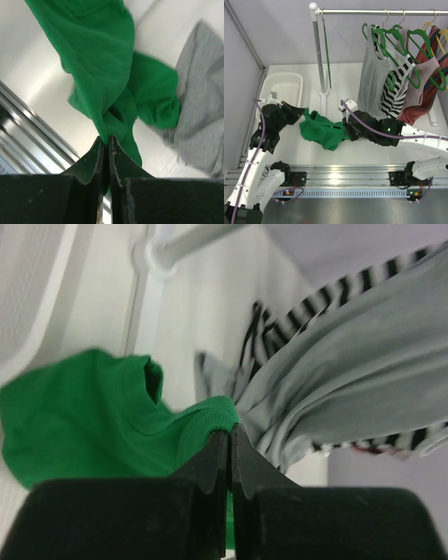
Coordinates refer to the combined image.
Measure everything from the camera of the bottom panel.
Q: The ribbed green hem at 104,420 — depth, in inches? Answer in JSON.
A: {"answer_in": 10.7}
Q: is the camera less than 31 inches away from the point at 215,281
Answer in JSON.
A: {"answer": true}
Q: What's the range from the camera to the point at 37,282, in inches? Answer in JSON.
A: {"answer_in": 8.1}
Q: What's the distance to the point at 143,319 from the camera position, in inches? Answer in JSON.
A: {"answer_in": 13.5}
